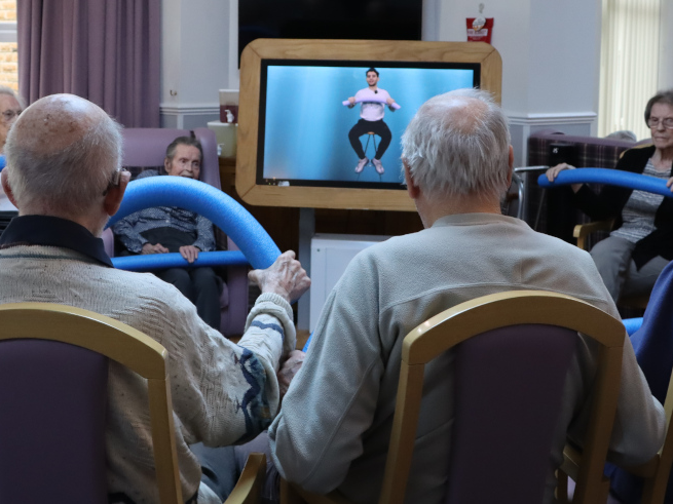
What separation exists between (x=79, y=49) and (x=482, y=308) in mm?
4022

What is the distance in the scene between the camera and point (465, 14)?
4828 millimetres

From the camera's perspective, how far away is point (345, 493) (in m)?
1.35

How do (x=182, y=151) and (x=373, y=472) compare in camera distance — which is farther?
(x=182, y=151)

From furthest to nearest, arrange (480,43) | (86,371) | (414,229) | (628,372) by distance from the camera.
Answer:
(414,229) → (480,43) → (628,372) → (86,371)

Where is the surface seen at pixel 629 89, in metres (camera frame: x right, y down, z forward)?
(2.64, -1.46, 7.58)

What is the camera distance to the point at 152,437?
1089mm

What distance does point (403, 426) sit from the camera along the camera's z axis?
114 cm

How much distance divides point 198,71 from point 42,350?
4039 mm

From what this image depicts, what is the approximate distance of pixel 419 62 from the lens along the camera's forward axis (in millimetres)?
3594

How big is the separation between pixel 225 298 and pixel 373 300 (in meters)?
2.29

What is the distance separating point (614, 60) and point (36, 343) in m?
7.06

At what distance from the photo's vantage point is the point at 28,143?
3.88 ft

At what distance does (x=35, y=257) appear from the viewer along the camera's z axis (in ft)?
3.91

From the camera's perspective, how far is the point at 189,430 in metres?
1.26

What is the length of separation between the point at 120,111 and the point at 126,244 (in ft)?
4.67

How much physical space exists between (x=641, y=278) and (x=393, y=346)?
2.40m

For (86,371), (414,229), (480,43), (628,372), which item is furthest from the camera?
(414,229)

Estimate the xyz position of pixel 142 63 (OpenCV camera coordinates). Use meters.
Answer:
(-1.11, -1.08, 4.73)

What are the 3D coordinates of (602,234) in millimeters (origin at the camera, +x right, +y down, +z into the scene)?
(1281, -84, 4048)

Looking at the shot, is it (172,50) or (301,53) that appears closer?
(301,53)

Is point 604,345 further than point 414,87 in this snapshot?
No
